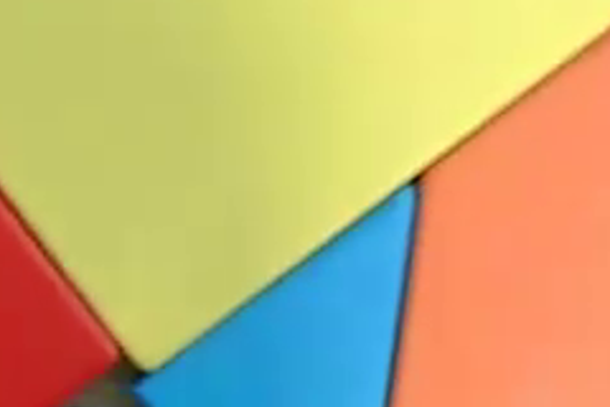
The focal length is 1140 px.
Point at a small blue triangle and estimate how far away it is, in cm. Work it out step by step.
Position in the image: (278, 398)
Endpoints: (187, 350), (388, 380)
Size in the image = sqrt((388 - 187)^2 + (380 - 350)^2) = 203 px
Real size: about 2.0 cm
Distance from the camera = focal length * real size / size in the image = 1140 * 2.0 / 203 = 11.2 cm
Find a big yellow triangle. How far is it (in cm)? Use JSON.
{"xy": [199, 62], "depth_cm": 10.9}
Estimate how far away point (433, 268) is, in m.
0.110
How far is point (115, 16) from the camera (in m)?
0.110
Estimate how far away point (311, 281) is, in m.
0.111
